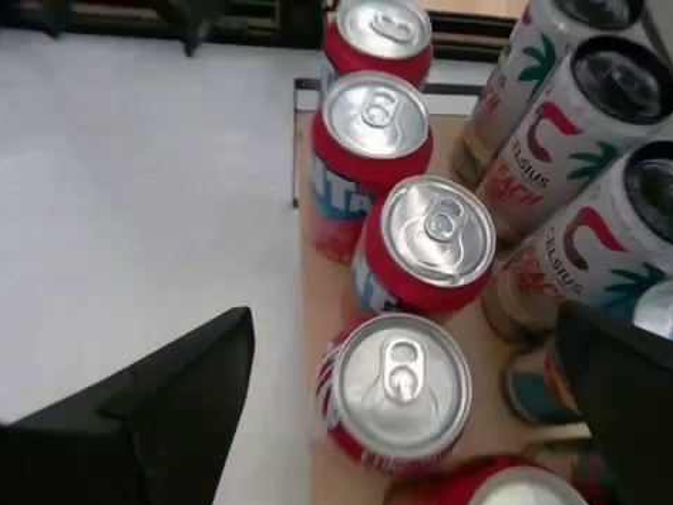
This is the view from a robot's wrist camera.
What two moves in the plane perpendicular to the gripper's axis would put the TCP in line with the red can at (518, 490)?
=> Right 1.9 inches, down 3.2 inches.
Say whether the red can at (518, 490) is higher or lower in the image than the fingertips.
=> Lower.
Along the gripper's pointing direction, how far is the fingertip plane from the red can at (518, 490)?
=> ~1.1 inches.
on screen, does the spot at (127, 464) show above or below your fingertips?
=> Below.
